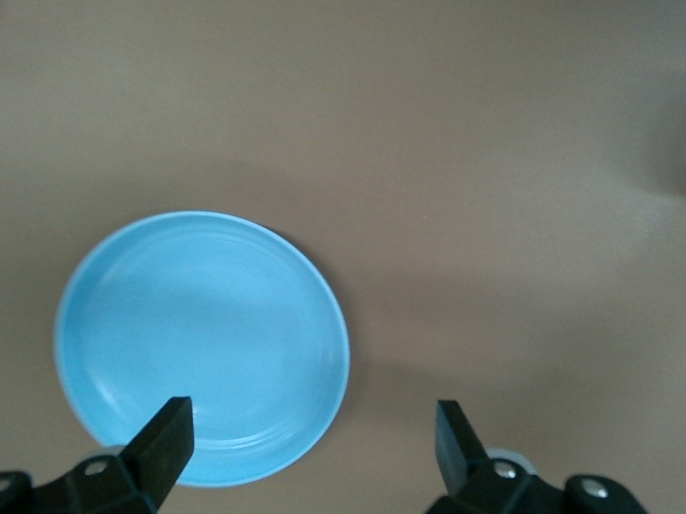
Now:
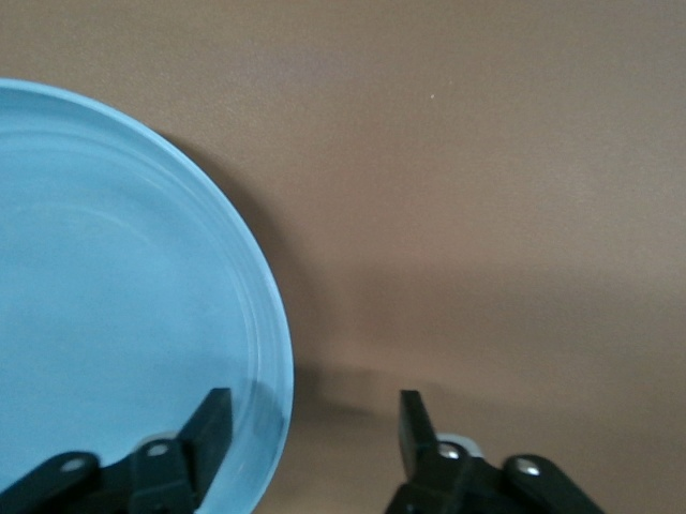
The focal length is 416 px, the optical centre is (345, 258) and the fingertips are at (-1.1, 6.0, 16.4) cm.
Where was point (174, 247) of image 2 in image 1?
[280, 291]
